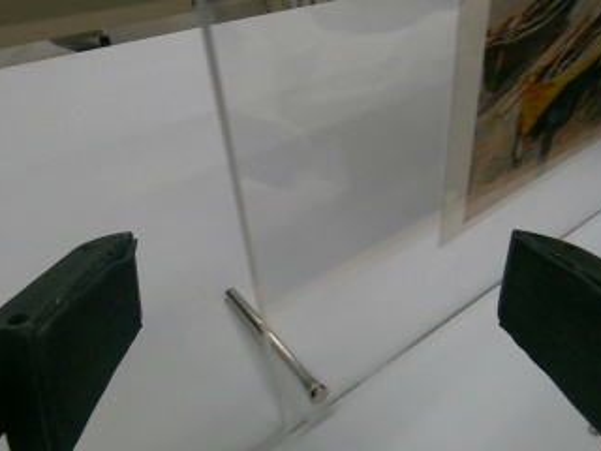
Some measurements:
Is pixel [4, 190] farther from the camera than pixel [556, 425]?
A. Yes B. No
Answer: A.
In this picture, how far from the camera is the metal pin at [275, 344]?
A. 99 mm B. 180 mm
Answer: B.
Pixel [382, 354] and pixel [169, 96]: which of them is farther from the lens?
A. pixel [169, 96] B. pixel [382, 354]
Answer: A.
